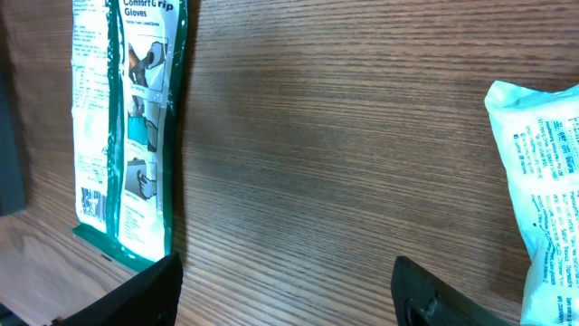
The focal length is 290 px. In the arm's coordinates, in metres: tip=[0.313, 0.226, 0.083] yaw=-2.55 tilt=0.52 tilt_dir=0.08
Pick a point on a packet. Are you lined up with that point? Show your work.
Packet: pixel (129, 32)
Where the gripper would land: (357, 194)
Offset right in the image ≈ -0.179 m
Offset up in the image ≈ 0.109 m
Image right, in the arm's axes = (cos(yaw), sin(yaw)) = (cos(-2.55), sin(-2.55)) = (-0.830, -0.558)
Image up, in the arm's axes = (-sin(yaw), cos(yaw)) = (0.558, -0.830)
Move = offset right * image right + offset up * image up = -0.179 * (-0.830, -0.558) + 0.109 * (0.558, -0.830) = (0.209, 0.009) m
New position = tip + move = (0.313, 0.226) + (0.209, 0.009) = (0.522, 0.235) m
Distance to move = sqrt(0.209^2 + 0.009^2) = 0.209 m
Lined up (within 0.02 m)? 0.209 >= 0.02, so no
